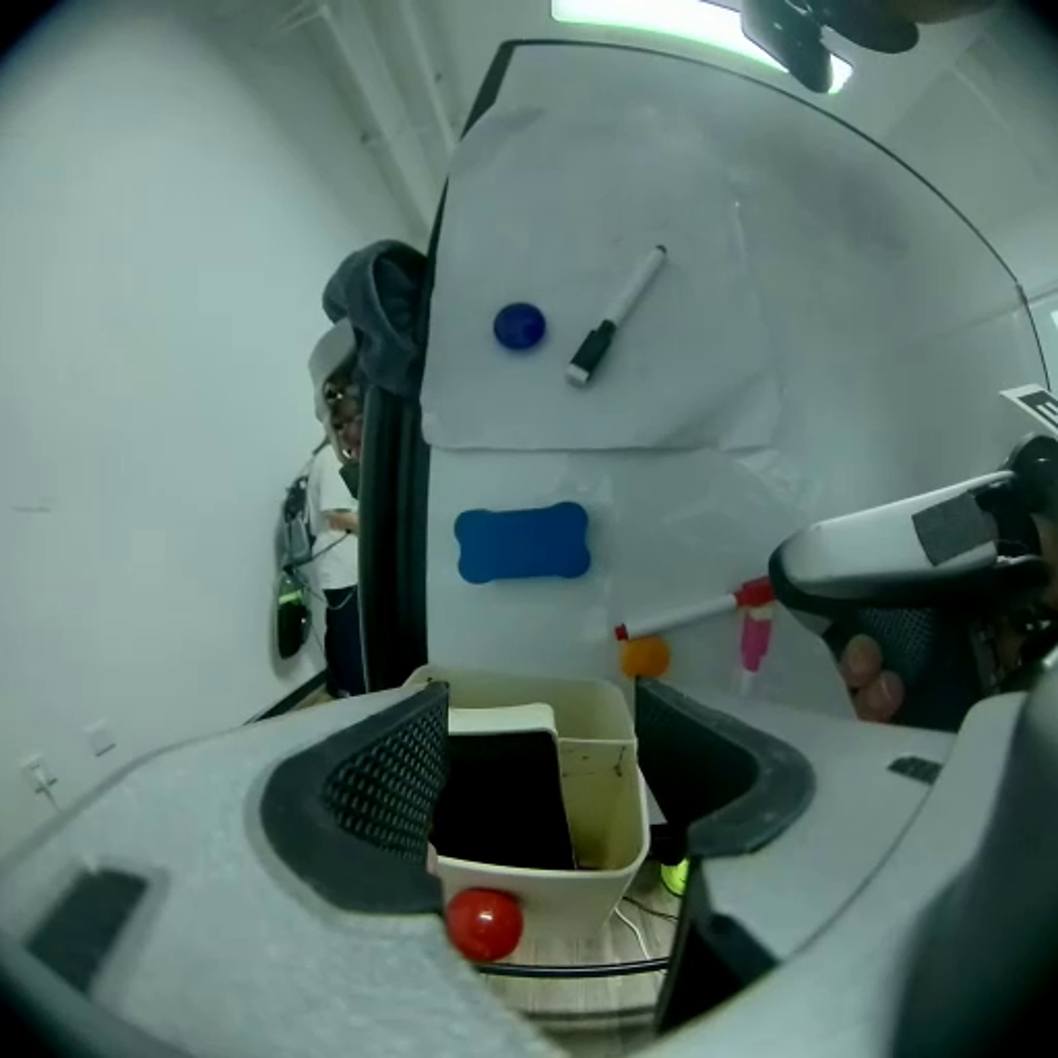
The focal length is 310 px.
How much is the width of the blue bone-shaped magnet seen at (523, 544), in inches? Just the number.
1.4
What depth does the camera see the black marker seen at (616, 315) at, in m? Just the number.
0.154
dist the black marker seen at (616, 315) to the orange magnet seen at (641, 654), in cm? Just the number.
19.4
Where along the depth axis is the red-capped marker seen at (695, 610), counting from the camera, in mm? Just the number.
165
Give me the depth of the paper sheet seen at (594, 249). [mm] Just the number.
156
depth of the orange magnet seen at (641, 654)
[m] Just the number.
0.166
